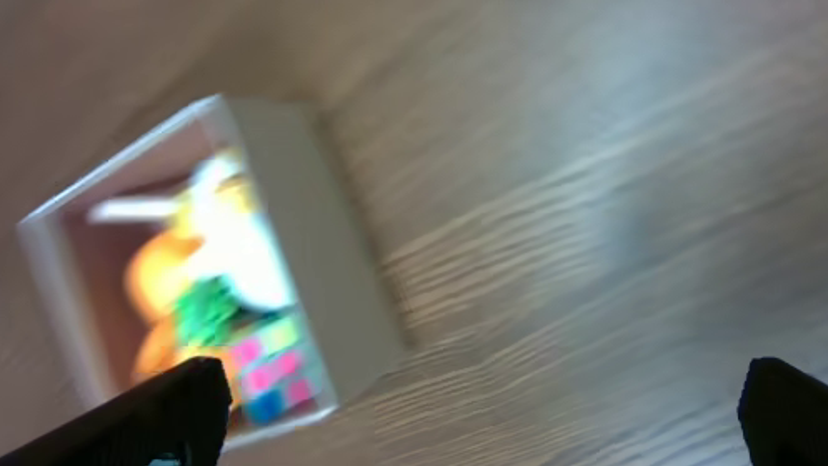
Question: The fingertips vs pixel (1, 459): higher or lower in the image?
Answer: higher

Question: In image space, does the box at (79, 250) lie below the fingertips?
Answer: no

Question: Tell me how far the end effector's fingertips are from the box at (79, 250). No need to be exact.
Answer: 40 centimeters

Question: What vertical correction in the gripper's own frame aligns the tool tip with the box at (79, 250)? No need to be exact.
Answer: down by 13 centimeters

